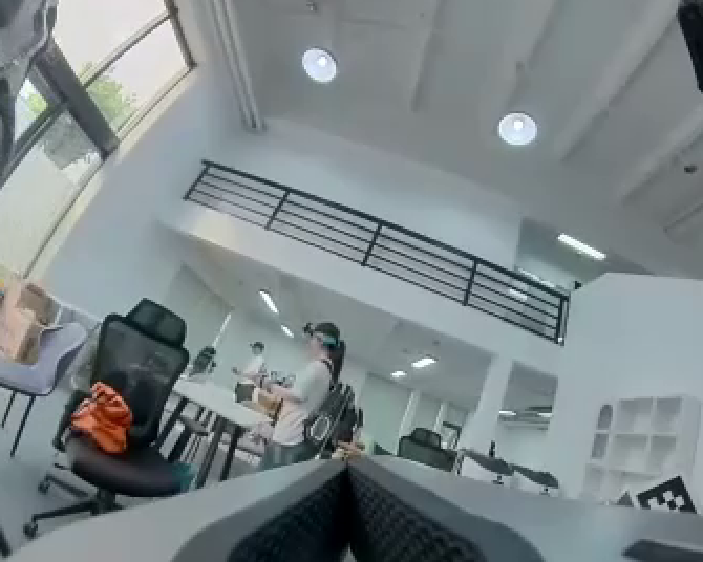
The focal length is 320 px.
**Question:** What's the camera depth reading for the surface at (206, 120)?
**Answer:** 460 centimeters.

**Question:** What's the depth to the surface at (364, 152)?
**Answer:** 517 centimeters.

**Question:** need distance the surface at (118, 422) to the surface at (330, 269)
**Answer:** 324 centimeters.

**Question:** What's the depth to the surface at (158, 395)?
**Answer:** 154 centimeters.

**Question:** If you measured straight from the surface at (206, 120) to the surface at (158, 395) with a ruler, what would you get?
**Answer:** 462 centimeters.

